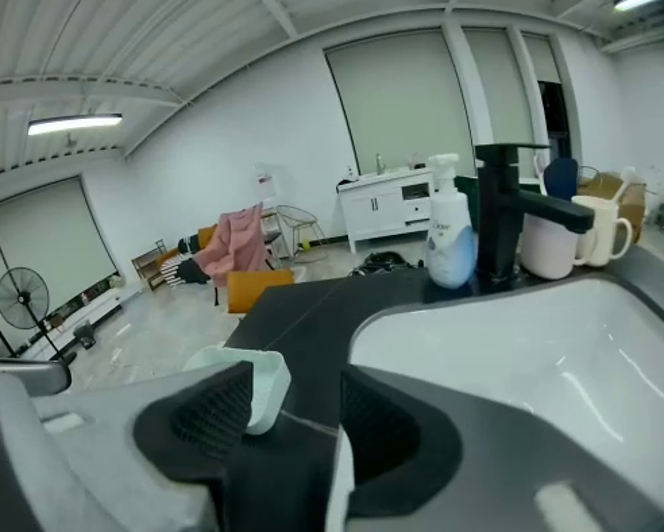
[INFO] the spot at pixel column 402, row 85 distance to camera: 7ft
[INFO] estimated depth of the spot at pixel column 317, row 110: 7ft
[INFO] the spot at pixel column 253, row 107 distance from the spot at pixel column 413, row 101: 7ft
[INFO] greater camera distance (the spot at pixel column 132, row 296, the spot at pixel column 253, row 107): The spot at pixel column 132, row 296
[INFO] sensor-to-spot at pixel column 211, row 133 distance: 8ft
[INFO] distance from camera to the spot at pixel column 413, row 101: 7ft
